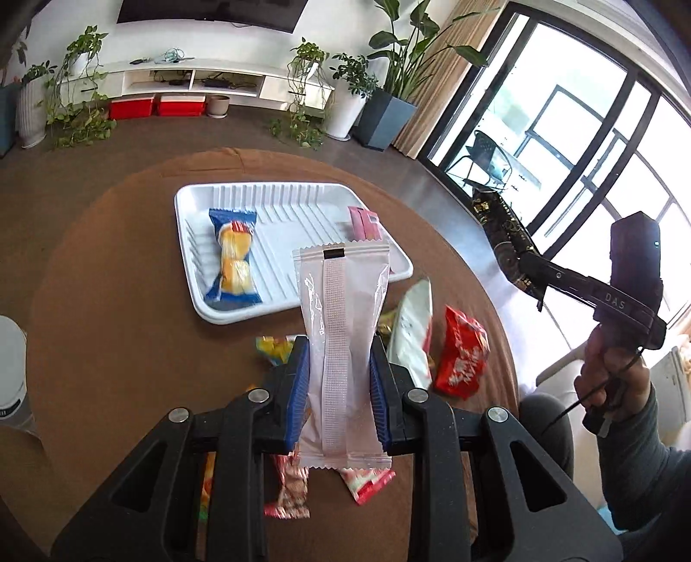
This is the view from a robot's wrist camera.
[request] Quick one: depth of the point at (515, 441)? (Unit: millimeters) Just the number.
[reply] 52
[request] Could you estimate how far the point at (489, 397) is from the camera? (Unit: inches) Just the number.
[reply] 12.8
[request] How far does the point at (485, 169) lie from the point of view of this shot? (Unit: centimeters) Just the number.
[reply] 229.2
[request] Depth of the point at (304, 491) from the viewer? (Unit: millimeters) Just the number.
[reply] 152
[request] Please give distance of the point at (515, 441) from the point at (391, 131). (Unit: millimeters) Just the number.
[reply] 2596
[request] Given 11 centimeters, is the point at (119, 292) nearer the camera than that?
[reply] no
